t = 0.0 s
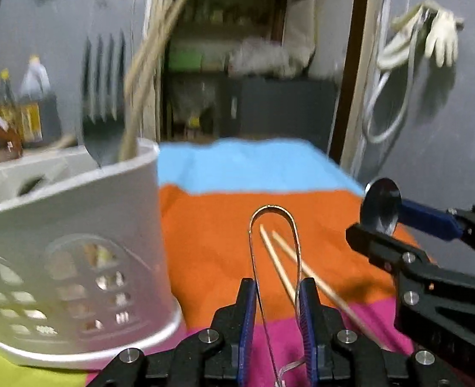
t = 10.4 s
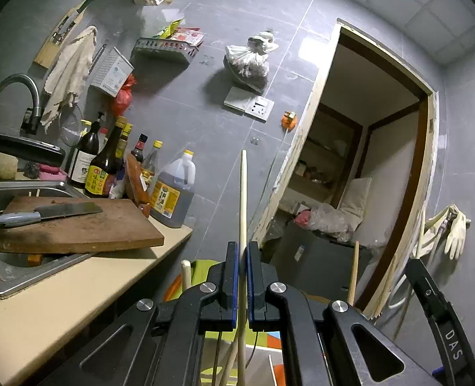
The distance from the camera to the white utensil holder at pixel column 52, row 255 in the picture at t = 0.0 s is 9.3 cm.
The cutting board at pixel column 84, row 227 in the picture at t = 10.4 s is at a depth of 30.4 cm.
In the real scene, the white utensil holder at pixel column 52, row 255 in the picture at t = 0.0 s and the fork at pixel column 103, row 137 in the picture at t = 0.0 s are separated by 6.5 cm, point to point.
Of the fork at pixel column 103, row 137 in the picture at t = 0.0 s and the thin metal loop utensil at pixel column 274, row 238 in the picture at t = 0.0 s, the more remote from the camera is the thin metal loop utensil.
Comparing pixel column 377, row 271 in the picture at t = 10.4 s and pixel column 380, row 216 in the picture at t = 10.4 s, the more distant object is pixel column 380, row 216 in the picture at t = 10.4 s.
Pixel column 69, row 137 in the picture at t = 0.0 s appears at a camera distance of 63.5 cm.
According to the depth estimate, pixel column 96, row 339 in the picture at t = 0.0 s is 11.9 cm from the camera.
